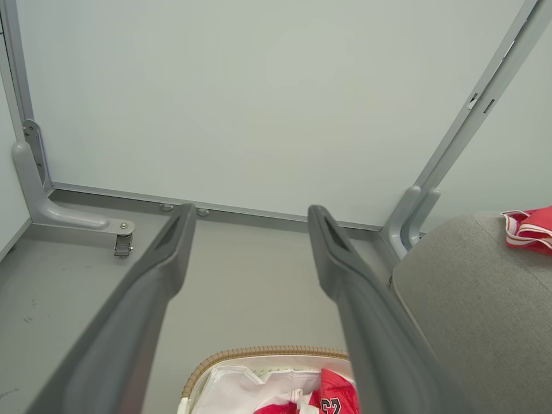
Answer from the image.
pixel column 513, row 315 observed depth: 0.43 m
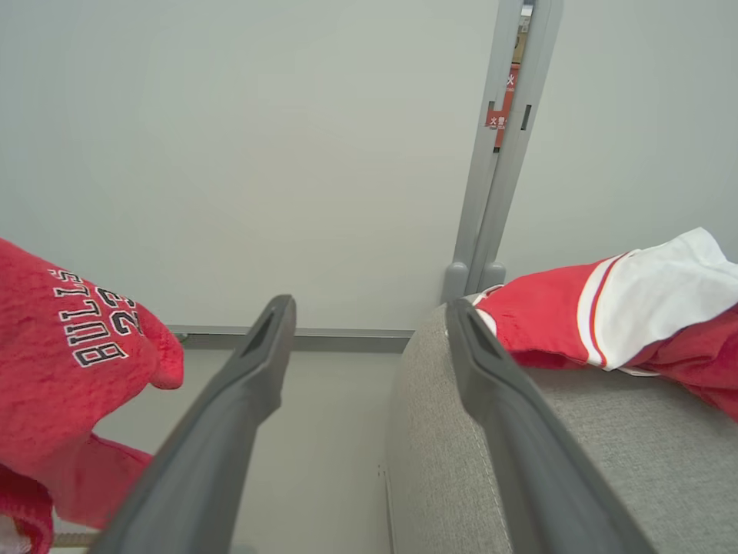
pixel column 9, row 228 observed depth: 0.64 m
